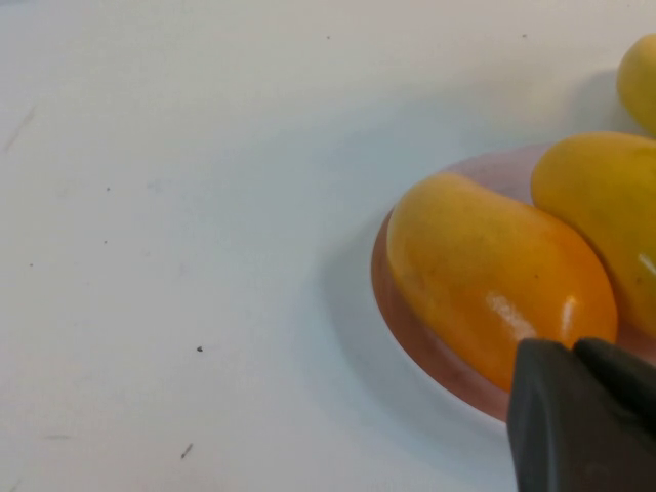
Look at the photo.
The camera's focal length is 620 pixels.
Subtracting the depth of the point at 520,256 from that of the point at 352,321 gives 2.6 in.
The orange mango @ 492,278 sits 8.7 in from the camera.
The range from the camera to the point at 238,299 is 12.0 in.
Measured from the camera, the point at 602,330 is 8.5 in away.
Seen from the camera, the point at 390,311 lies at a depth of 10.6 in.
